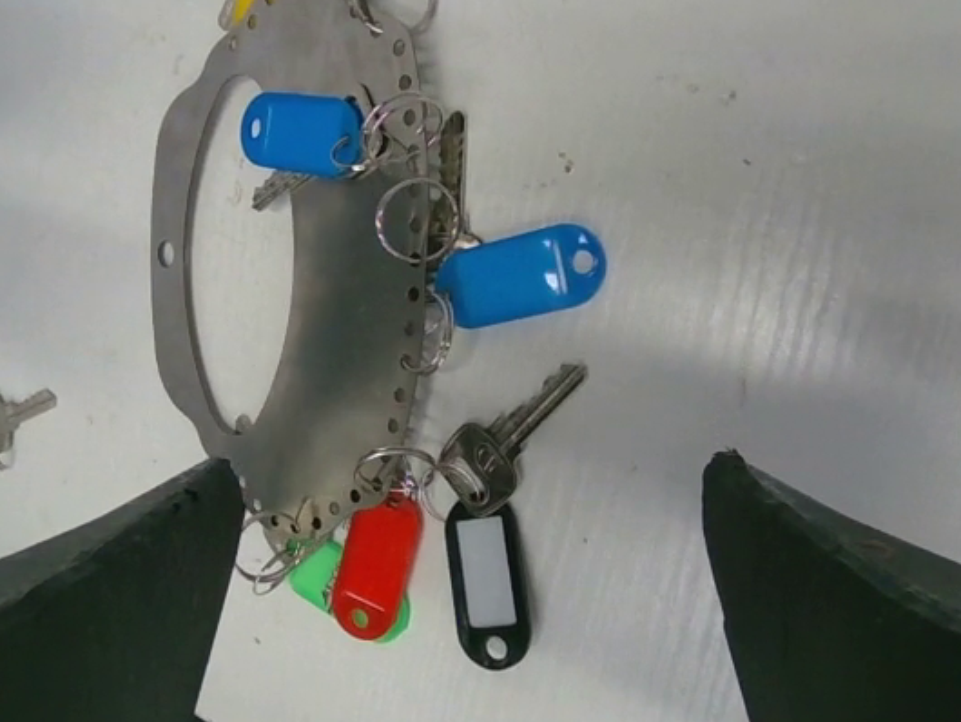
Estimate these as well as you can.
How far should the hand move laterally to line up with the blue-tagged key located at <530, 274>? Use cm.
right 1.5
Sideways adjustment for the silver key located at <483, 450>? Use cm.
right 0.3
Is the blue-tagged key located at <530, 274> still farther away than 13 cm along the line the tool tip is pointing? Return a boolean.
false
Does the red tag located at <387, 525> lie left or right of the jaws?
left
how far till the fingertips are even with the red tag located at <387, 525>
Use cm. Number only.
3.4
